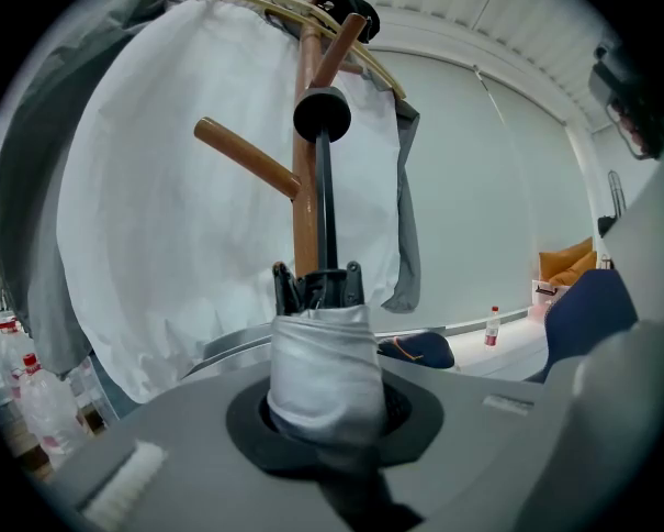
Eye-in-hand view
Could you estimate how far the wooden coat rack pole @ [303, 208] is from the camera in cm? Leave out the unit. 12.6
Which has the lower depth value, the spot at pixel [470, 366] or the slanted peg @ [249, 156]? slanted peg @ [249, 156]
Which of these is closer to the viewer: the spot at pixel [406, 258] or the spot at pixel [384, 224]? spot at pixel [384, 224]
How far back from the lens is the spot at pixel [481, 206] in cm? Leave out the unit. 69.2
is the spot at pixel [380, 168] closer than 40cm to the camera yep
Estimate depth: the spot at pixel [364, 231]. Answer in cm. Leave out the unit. 20.2
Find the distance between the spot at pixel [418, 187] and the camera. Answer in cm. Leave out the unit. 72.0
